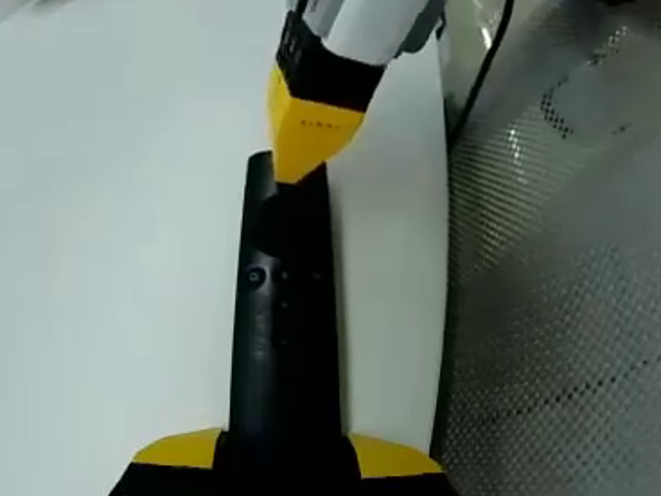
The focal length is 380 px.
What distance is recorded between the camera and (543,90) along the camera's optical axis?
175mm

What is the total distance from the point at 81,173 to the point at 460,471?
24.3 cm

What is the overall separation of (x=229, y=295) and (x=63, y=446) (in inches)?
3.90

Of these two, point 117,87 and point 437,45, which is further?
point 437,45

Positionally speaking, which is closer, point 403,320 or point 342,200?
point 403,320

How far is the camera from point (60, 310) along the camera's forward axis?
5.47 inches

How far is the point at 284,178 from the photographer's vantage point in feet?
0.48

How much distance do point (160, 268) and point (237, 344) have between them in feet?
0.17

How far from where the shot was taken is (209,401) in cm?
13.2

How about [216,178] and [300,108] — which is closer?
[300,108]

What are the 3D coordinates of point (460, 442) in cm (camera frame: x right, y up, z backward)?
(5.7, -8.2, -14.1)

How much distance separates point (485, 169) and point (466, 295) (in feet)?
0.24

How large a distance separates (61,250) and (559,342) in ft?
0.77

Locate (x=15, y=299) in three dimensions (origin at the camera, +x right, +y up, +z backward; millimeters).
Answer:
(-152, -26, -137)

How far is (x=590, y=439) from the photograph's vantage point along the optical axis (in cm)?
10.7

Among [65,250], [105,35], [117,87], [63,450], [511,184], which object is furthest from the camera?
[105,35]

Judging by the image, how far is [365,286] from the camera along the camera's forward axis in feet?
0.54

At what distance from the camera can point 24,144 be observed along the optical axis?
18.7 centimetres

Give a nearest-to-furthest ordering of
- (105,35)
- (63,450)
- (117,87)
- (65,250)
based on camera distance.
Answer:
(63,450) < (65,250) < (117,87) < (105,35)

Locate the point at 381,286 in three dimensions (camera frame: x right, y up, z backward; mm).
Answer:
(22, -17, -165)

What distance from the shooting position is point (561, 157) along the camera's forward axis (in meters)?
0.16

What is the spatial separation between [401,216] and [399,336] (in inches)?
2.38

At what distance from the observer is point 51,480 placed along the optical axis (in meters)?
0.10
